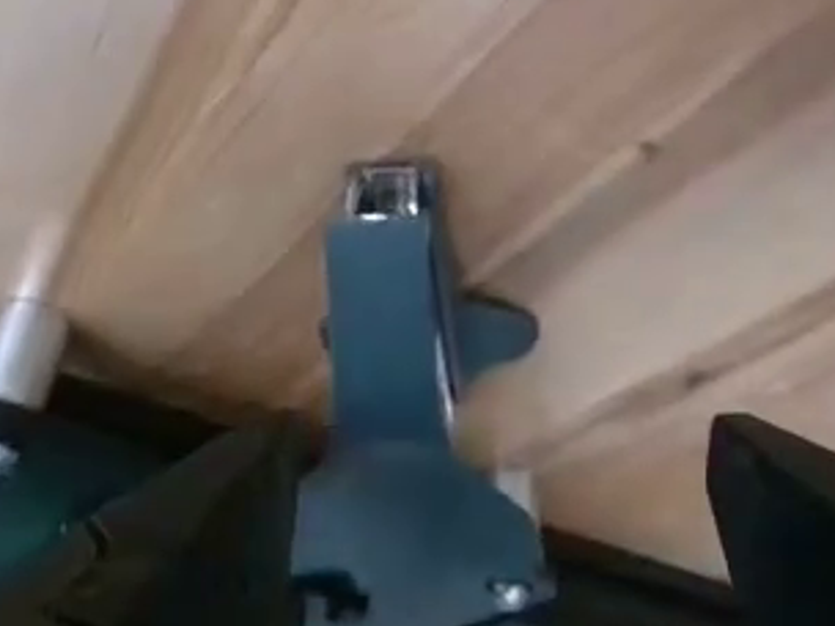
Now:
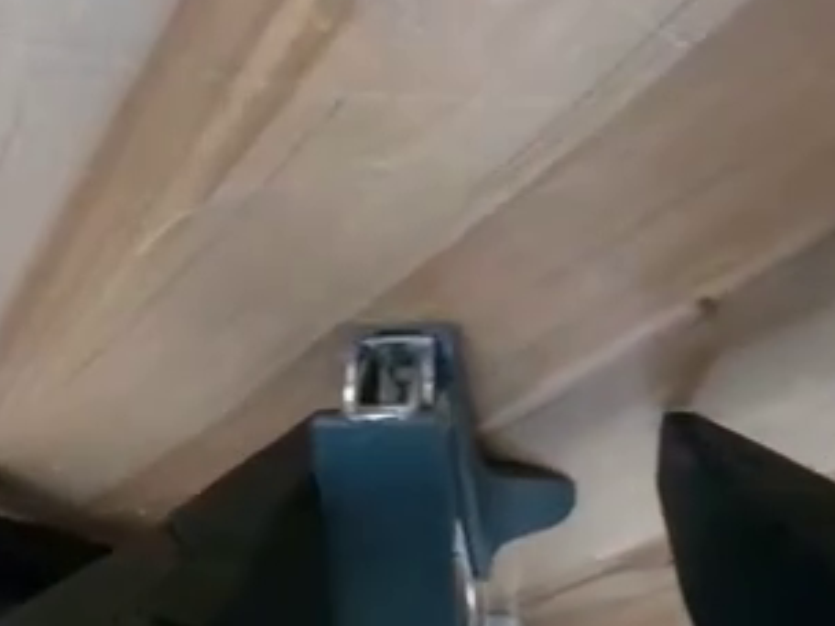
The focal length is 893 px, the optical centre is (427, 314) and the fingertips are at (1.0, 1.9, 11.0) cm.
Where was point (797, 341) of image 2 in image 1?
[732, 176]
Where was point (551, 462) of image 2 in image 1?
[522, 303]
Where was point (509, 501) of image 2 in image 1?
[481, 326]
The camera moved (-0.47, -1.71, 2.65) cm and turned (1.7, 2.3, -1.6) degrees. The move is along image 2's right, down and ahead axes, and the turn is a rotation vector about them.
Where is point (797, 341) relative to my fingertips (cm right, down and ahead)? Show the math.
In image 1: (732, 176)
Lens distortion: small
With the camera's turn undone = (732, 176) rotated by (-1.7, -2.3, 1.6) degrees = (695, 213)
Shift in y = 213 - 341 = -128 px
Pixels from centre = 213 - 314 = -101 px
Depth = (focal length * move down - pixels from centre * move ahead) / shift = (893 * (-1.71) - (-101) * 2.65) / (-128) = (-1527.03 - (-267.65)) / (-128) = -1259.38 / (-128) = 9.8 cm
Right of the camera = (x - centre x) * depth / focal length = (797 - 427) * 9.8 / 893 = 4.1 cm
Down from the camera = (y - centre y) * depth / focal length = (341 - 314) * 9.8 / 893 = 0.3 cm
From the fingertips = (right, down, depth) - fingertips = (4.1, 0.3, 9.8) - (1.0, 1.9, 11.0) = (3.1, -1.6, -1.2) cm
Between the fingers? no
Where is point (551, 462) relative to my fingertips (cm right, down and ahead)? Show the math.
In image 1: (522, 303)
Lens distortion: small
With the camera's turn undone = (522, 303) rotated by (-1.7, -2.3, 1.6) degrees = (486, 332)
Shift in y = 332 - 462 = -130 px
Pixels from centre = 332 - 314 = 18 px
Depth = (focal length * move down - pixels from centre * move ahead) / shift = (893 * (-1.71) - 18 * 2.65) / (-130) = (-1527.03 - 47.7) / (-130) = -1574.73 / (-130) = 12.1 cm
Right of the camera = (x - centre x) * depth / focal length = (551 - 427) * 12.1 / 893 = 1.7 cm
Down from the camera = (y - centre y) * depth / focal length = (462 - 314) * 12.1 / 893 = 2.0 cm
From the fingertips = (right, down, depth) - fingertips = (1.7, 2.0, 12.1) - (1.0, 1.9, 11.0) = (0.7, 0.1, 1.1) cm
Between the fingers? maybe
